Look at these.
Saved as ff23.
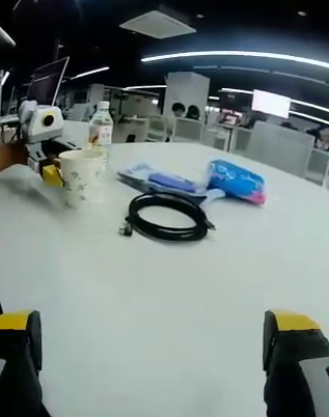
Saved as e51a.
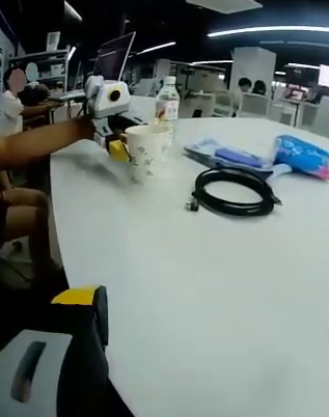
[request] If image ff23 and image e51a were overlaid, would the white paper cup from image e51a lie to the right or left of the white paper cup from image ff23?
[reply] right
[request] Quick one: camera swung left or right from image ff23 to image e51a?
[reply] left
